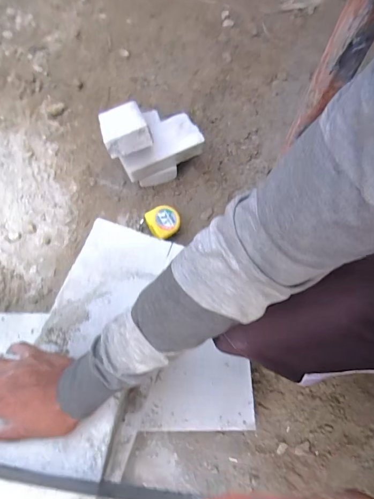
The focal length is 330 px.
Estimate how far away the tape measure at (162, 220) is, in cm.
78.6
